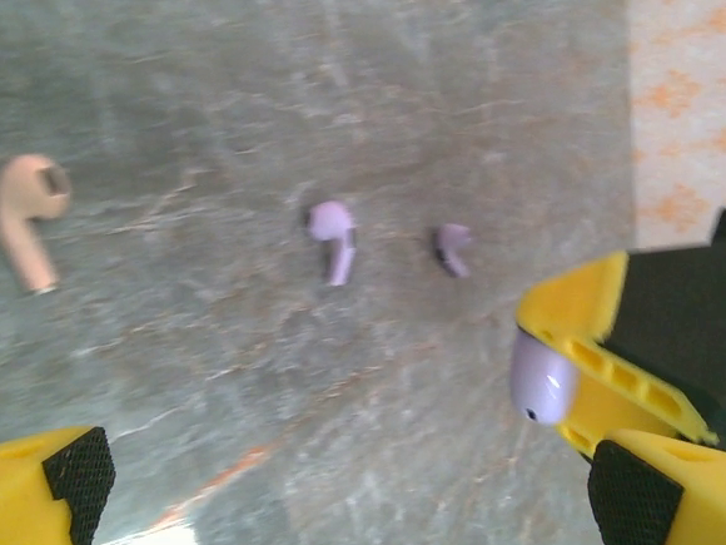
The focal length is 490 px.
How much larger is the depth of the held case at <538, 373> than that of the pink earbud at <29, 218> (inches)? Answer: 2.2
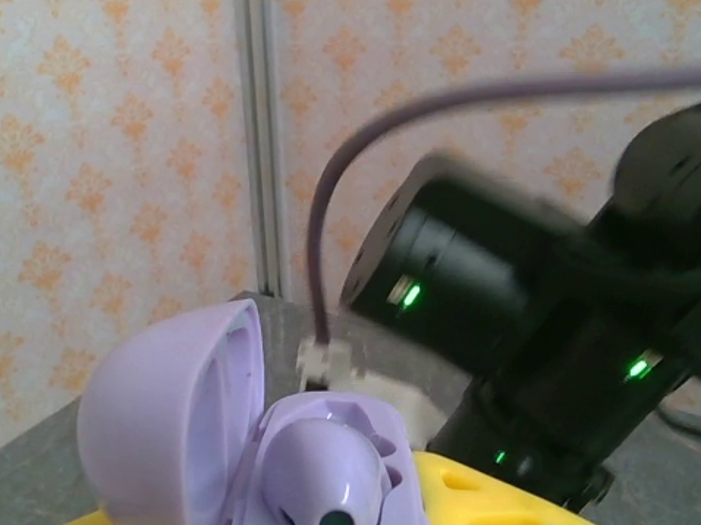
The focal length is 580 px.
How much larger is the depth of the spot at <269, 226> than that of the spot at <697, 453> (inches)? Answer: 11.5
